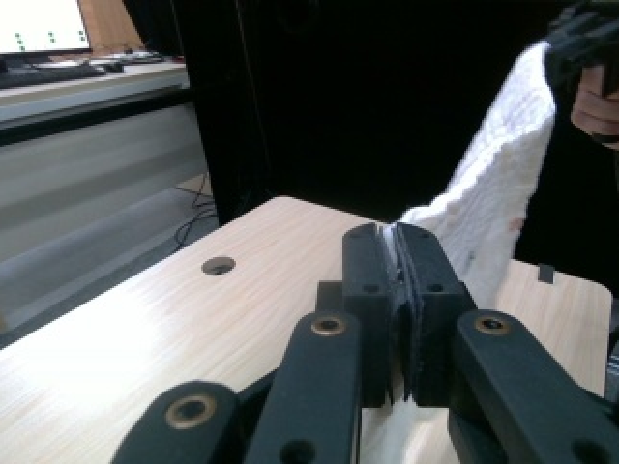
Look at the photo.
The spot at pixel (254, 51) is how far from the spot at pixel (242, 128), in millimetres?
Around 259 mm
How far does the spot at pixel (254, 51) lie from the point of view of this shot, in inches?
Around 51.5 in
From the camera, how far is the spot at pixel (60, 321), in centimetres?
Around 54.5 cm
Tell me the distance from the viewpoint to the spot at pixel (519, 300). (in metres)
Around 0.536 m
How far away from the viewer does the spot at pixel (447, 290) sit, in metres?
Around 0.076 m
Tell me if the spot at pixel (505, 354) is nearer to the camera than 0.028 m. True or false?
False
